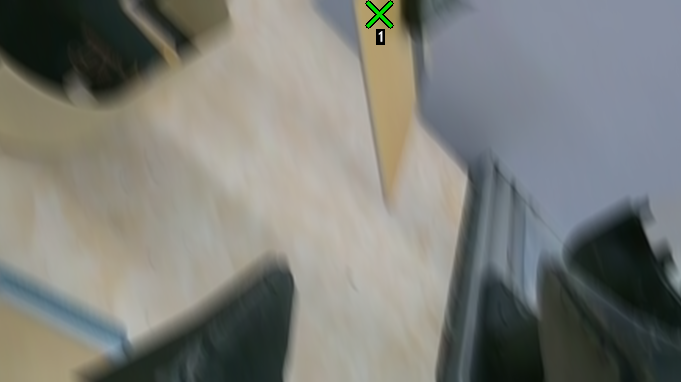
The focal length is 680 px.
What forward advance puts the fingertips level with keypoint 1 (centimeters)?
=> roughly 3.4 centimeters
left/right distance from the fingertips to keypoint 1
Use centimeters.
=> left 0.7 centimeters
